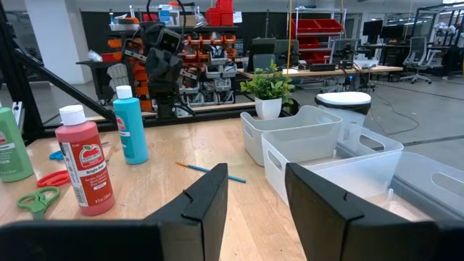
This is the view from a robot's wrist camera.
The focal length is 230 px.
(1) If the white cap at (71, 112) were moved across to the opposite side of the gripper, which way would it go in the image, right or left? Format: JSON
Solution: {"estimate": "right"}
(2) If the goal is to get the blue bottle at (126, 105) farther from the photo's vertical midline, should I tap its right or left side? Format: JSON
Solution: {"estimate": "right"}
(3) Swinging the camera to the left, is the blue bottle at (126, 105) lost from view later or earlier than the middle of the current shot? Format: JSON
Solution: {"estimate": "later"}
